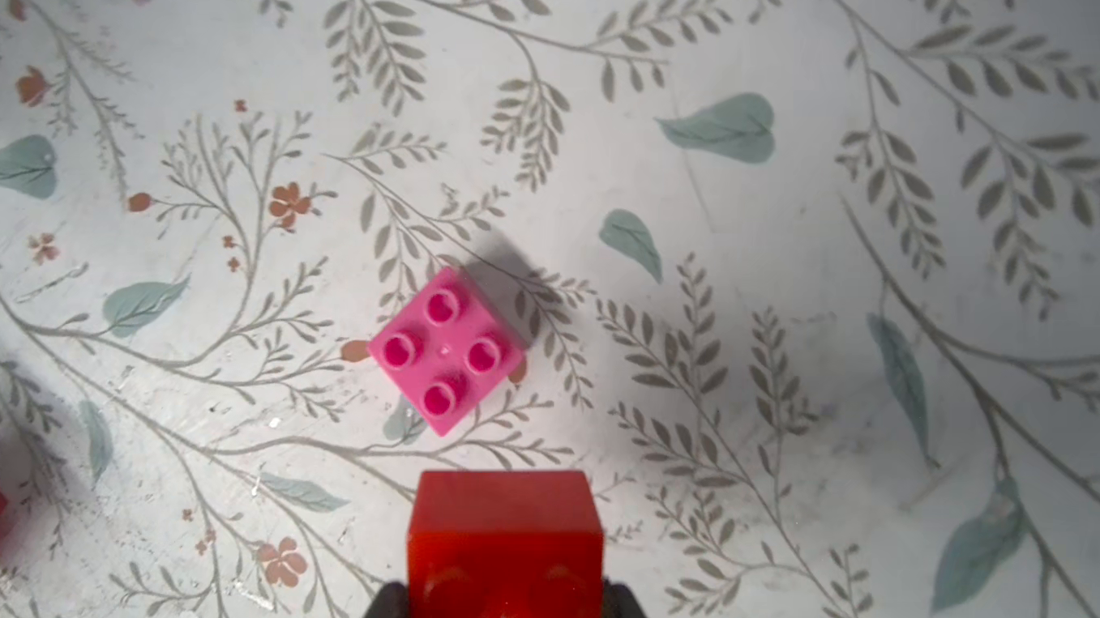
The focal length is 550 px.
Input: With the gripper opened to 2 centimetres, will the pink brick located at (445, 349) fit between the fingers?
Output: no
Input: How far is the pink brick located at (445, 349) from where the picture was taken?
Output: approximately 14.6 centimetres
